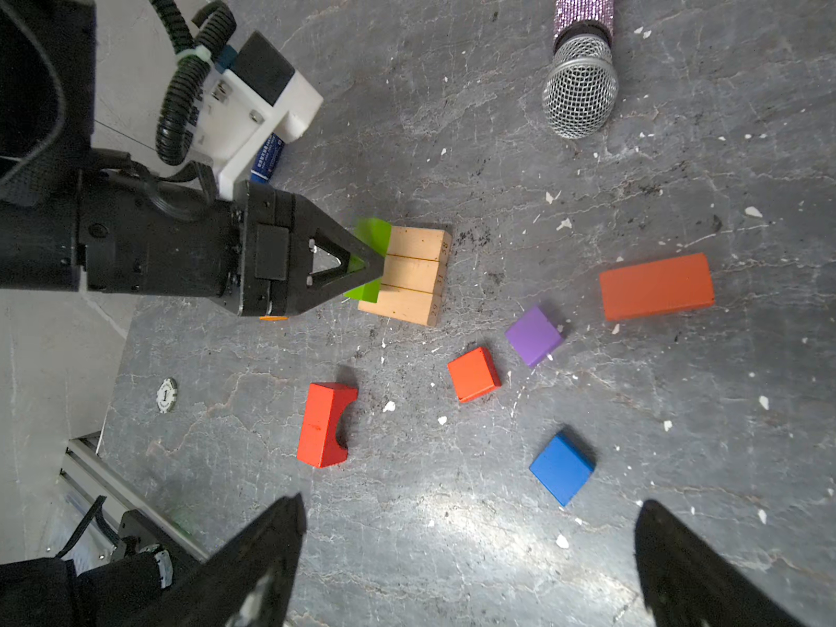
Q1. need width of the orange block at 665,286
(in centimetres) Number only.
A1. 3.0

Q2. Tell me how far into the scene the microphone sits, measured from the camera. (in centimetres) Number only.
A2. 22.4

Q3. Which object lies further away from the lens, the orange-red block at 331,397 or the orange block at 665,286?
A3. orange-red block

